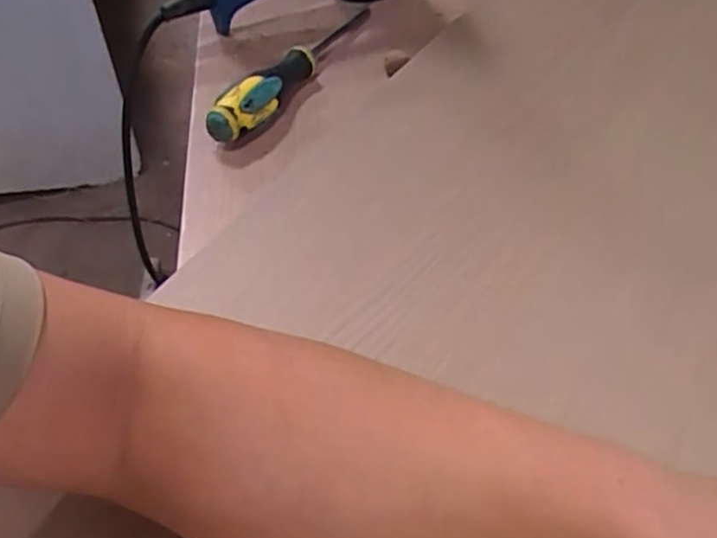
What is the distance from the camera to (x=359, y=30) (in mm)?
595

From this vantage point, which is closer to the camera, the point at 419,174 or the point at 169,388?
the point at 169,388

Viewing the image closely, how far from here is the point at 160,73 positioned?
198.9 cm

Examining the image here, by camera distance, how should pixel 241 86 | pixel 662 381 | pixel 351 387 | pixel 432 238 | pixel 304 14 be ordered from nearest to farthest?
1. pixel 351 387
2. pixel 662 381
3. pixel 432 238
4. pixel 241 86
5. pixel 304 14

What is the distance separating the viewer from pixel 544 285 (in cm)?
40.5

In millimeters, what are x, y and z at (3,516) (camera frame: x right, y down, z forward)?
(-168, 117, 298)

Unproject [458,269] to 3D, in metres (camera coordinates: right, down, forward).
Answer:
(0.059, 0.001, 0.408)

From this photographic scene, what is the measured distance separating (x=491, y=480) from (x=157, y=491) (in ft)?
0.43

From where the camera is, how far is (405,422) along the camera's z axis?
27.2cm

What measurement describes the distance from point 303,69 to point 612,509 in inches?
15.77

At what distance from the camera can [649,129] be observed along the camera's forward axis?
1.578ft

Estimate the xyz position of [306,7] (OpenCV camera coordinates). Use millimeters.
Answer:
(-49, -238, 616)

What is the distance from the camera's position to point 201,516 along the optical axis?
0.26 metres

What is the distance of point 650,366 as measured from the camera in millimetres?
372

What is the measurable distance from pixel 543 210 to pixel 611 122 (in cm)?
10.2

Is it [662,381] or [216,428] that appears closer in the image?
[216,428]

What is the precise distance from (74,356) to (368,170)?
0.906 feet

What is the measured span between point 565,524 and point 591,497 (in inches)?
0.57

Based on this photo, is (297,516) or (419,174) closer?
(297,516)

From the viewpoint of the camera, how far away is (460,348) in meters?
0.38

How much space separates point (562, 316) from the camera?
1.291 ft

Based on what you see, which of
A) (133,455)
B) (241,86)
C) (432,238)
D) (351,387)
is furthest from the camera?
(241,86)

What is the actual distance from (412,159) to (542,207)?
0.10m
